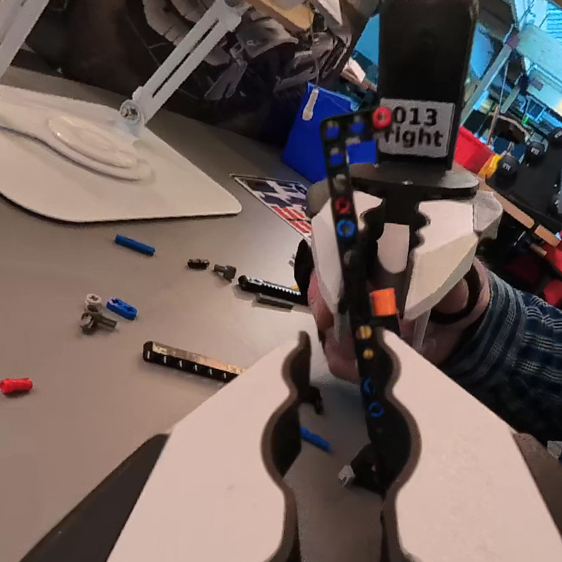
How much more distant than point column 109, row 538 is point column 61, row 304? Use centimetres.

Looks like 18.9 cm.

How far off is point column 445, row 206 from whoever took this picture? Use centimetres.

Around 23.2 cm.

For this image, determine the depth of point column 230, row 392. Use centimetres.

It's 10.5 cm away.

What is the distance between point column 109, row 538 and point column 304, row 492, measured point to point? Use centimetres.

Roughly 16.5 cm.

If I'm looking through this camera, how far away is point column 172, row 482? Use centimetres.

Estimated at 8.0 cm.

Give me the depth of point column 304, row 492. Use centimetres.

About 21.8 cm.

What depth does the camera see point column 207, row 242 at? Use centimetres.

It's roughly 40.4 cm from the lens.

